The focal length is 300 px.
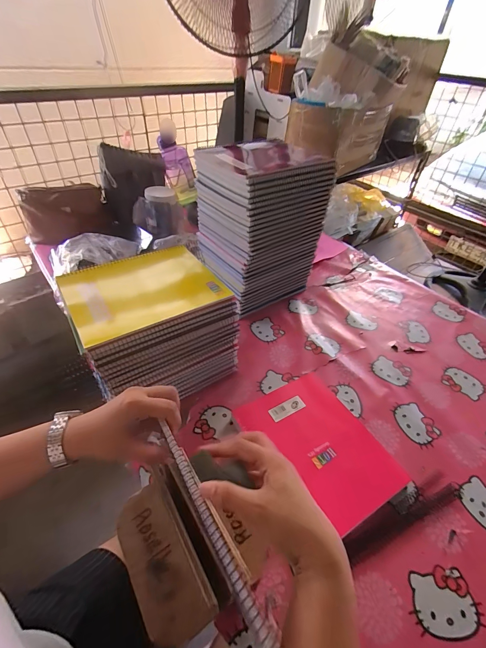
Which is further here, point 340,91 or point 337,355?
point 340,91

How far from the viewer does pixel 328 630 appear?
0.732ft

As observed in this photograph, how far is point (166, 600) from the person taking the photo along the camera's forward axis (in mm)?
379

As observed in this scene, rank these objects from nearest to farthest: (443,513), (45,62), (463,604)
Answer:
(463,604) < (443,513) < (45,62)

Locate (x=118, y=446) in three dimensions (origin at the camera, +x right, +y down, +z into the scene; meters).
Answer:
(-0.134, 0.131, 0.324)

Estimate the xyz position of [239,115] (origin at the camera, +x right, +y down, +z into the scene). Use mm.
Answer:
(-14, -800, 1158)

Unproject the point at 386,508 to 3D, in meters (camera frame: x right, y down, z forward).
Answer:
(0.228, 0.294, 0.479)

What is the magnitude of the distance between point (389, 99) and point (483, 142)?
2.198ft

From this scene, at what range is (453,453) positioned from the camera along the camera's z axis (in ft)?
1.793

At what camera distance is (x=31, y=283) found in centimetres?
112.0

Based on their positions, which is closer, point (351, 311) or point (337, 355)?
point (337, 355)

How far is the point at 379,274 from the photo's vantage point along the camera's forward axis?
96.0 cm

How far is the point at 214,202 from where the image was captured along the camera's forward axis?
669 millimetres

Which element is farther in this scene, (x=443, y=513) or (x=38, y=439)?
(x=443, y=513)

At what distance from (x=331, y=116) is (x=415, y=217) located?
1.055 m

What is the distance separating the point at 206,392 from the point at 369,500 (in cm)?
33.1

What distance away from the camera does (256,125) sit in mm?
1236

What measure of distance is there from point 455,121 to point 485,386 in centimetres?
142.5

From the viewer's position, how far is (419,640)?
0.376 metres

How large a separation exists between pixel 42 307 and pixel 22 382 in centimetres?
31.1

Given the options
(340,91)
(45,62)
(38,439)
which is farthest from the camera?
(45,62)

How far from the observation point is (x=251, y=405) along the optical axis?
0.578 m

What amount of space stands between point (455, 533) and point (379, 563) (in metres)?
0.132
